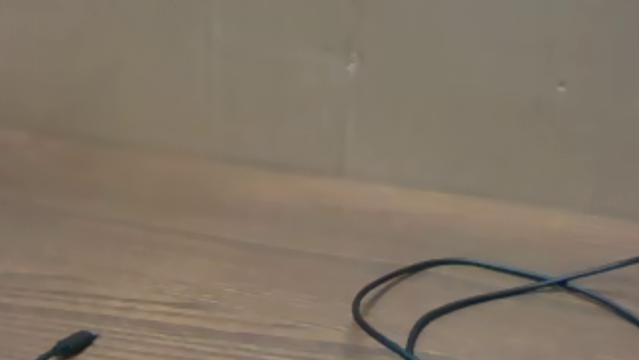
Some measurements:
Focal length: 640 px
(1) Is the cardboard wall seen at (x=479, y=2) less than 110 cm from the camera? Reply YES or NO.
Solution: YES
(2) Relative to the camera, is the spot at (x=115, y=161) farther off than the spot at (x=125, y=283)? Reply YES or NO.
Solution: YES
(3) Say which is more distant from the camera: the spot at (x=198, y=317) or the spot at (x=141, y=169).
Solution: The spot at (x=141, y=169)
(4) If you measured from the camera, would the spot at (x=311, y=50) or the spot at (x=62, y=91) be closer?
Solution: The spot at (x=311, y=50)
(5) How far does the spot at (x=62, y=91) sit from the spot at (x=198, y=317)?
Solution: 41.8 cm
(6) What is the distance between the camera and the spot at (x=250, y=64)?
Solution: 65.6 cm
(7) How far apart, point to point, are the spot at (x=141, y=169) and the cardboard wall seen at (x=479, y=2)?
Solution: 37.0 cm
